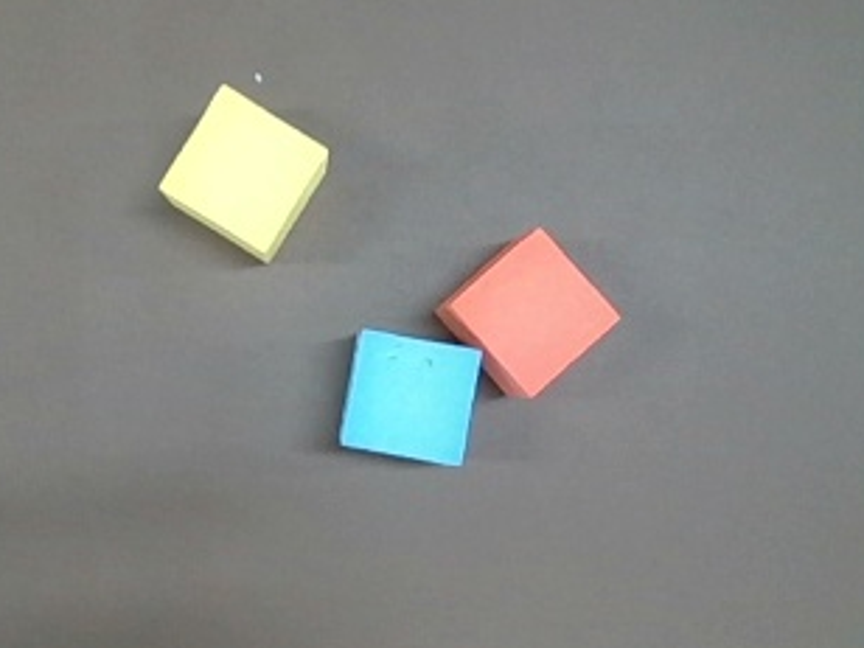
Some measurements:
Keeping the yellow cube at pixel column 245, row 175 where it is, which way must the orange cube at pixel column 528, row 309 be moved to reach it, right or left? left
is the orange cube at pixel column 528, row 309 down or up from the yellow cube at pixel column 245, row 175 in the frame down
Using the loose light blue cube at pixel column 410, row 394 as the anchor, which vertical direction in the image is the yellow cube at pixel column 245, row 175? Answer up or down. up
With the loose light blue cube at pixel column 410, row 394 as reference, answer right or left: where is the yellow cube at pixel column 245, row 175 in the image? left
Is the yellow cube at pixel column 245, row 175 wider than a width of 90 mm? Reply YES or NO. NO
